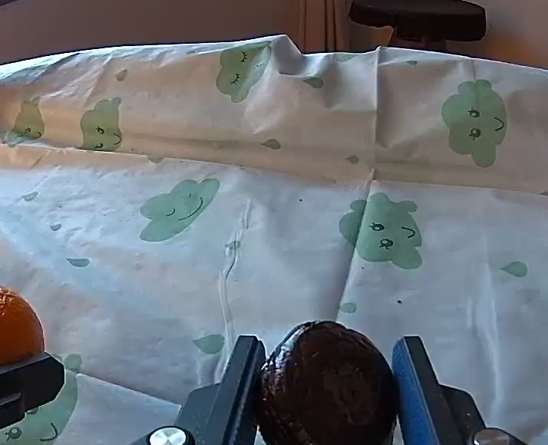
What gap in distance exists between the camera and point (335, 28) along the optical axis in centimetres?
220.5

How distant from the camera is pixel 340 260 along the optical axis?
23.2cm

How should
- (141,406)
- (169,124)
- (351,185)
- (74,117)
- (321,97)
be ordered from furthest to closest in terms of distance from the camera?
(74,117), (169,124), (321,97), (351,185), (141,406)

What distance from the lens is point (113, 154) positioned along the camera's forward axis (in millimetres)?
345

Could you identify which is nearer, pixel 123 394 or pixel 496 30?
pixel 123 394

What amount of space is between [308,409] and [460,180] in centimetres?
22.5

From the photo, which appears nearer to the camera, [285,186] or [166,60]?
[285,186]

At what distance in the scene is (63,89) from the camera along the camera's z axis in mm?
384

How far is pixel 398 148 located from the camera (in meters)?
0.294

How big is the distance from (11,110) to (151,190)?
8.46 inches

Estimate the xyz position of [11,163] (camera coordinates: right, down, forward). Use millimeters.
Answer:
(-225, -50, 356)

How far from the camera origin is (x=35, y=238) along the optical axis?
0.268 m

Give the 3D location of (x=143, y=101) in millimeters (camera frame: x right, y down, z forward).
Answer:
(-104, -95, 356)

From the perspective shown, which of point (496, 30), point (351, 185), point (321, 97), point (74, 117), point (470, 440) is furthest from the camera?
point (496, 30)

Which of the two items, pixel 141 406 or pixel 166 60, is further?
pixel 166 60

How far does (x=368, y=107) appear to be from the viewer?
1.000 feet

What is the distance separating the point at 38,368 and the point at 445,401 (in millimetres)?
127

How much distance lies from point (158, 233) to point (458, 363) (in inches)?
6.85

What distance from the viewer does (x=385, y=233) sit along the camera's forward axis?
24.8 cm

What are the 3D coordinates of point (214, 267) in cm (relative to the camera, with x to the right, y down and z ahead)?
(-3.0, 2.2, 23.5)

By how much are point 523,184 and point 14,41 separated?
4.490ft

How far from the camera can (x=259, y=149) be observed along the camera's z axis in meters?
0.321

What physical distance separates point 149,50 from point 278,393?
1.179ft
